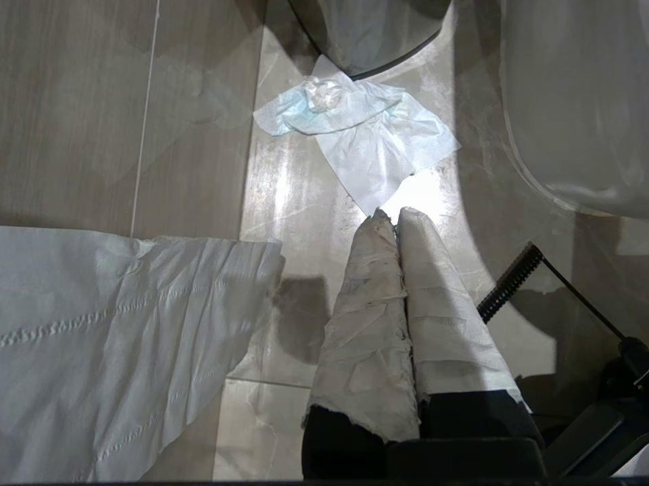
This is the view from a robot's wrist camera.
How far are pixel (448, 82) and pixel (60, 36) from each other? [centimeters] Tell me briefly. Approximately 49 cm.
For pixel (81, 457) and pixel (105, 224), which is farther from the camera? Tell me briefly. Pixel (105, 224) lies farther out.
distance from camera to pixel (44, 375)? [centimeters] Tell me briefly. Maybe 11 cm.
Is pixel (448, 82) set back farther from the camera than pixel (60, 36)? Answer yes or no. yes
